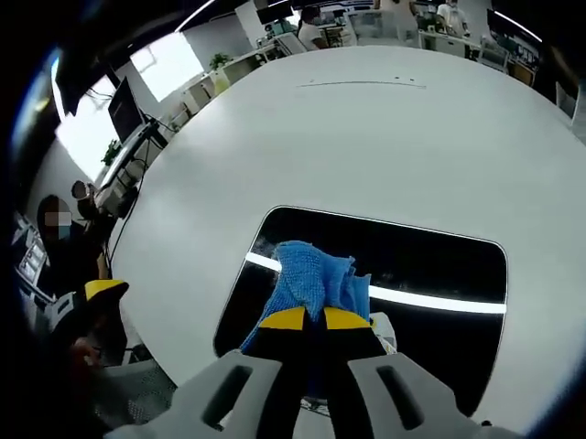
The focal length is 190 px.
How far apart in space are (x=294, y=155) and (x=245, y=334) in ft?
0.687

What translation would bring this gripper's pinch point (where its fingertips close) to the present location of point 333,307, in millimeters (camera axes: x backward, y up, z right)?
(26, 6, 7)

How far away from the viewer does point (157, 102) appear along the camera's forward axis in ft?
8.828

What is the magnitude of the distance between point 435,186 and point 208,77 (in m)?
4.614

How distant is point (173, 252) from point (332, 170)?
0.761 feet

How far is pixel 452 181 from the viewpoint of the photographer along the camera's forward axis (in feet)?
0.500

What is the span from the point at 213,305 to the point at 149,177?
49.8cm

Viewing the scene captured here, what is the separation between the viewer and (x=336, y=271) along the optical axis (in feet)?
0.375

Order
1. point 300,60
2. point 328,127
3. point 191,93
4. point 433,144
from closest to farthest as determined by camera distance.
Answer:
point 433,144
point 328,127
point 300,60
point 191,93

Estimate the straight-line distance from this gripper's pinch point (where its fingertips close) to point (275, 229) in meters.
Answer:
0.082

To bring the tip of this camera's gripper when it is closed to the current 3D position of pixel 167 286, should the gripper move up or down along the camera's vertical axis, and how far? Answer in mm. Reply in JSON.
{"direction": "down", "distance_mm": 27}

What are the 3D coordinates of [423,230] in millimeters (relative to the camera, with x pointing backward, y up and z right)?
(-136, -6, 99)

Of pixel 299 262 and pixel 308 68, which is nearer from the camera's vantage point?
pixel 299 262

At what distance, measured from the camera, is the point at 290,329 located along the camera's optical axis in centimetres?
8.0

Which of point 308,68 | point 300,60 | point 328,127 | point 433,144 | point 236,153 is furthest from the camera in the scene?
point 300,60

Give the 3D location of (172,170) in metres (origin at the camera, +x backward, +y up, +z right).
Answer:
(-0.366, 0.122, -0.306)

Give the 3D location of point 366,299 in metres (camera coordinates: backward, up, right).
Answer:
(-0.114, -0.050, 0.042)

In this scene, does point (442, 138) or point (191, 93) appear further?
point (191, 93)

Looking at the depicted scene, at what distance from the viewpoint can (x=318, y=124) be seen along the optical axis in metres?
0.265

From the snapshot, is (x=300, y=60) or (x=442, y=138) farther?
(x=300, y=60)

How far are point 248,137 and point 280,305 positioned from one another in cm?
29.5

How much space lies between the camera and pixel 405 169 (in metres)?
0.177

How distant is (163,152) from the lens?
1.650 ft

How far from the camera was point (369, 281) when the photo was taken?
122 millimetres

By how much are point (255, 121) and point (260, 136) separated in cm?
7.9

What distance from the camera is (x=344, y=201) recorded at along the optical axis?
178mm

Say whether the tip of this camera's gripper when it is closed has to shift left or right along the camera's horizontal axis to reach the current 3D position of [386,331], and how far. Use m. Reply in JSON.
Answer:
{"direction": "right", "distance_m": 0.045}
